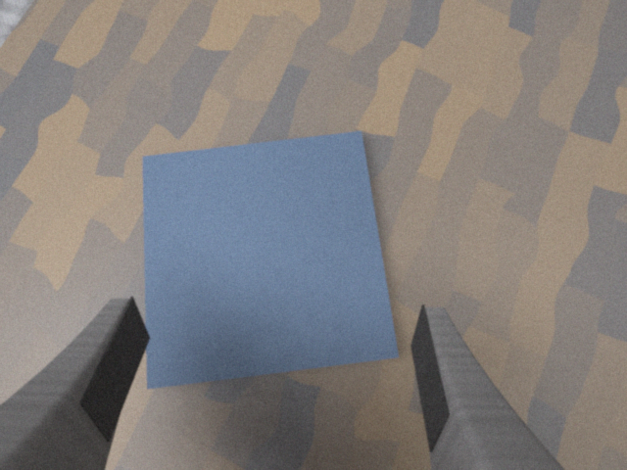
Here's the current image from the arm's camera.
What's the depth of the spot at column 466, row 453 in this frame, in mm? A rough figure will do. Don't use digits. Answer: Seventy-one millimetres.
Please report the distance between the lens and the tile at column 262, row 260. Give it in mm. A rough figure will do. Don't use digits. Answer: One hundred thirty-nine millimetres.
Estimate the camera's range to the spot at column 391, row 6. Give it in mm. A rough figure will do. Don't use digits. Answer: One hundred seventy-one millimetres.
The spot at column 155, row 395 is how far from the camera, in mm? A rough figure will do. Don't use digits. Answer: One hundred thirty-four millimetres.
What's the distance to the spot at column 377, row 124 from the camera position, in mm? A rough figure will do. Don't use digits. Answer: One hundred fifty-seven millimetres.
Judging from the image, how far is the tile at column 262, row 260 from the spot at column 551, row 108, in mm? A rough figure will do. Don't use digits. Answer: One hundred twenty-five millimetres.
which one closer to camera, the spot at column 469, row 263 or the spot at column 493, row 14? Answer: The spot at column 469, row 263.
depth from camera for the spot at column 551, row 108
Give it in mm. A rough figure will do. Don't use digits. Answer: One hundred fifty-eight millimetres.
